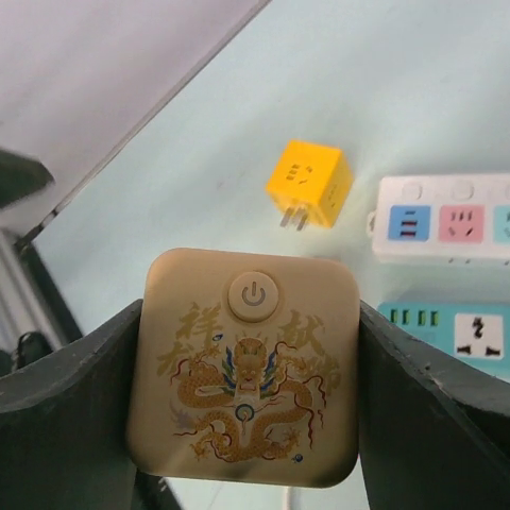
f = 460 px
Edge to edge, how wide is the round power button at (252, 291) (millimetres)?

12 millimetres

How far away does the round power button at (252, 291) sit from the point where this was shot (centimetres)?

11.4 centimetres

